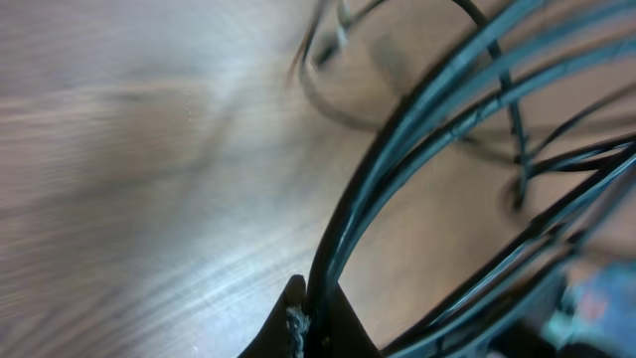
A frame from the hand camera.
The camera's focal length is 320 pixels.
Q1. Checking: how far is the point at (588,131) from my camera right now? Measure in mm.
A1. about 450mm

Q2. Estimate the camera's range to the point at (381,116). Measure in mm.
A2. about 330mm

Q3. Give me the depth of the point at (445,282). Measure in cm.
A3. about 41.9cm

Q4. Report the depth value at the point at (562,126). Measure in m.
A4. about 0.430m

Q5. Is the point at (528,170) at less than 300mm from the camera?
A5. no

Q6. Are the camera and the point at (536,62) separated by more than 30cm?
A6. yes

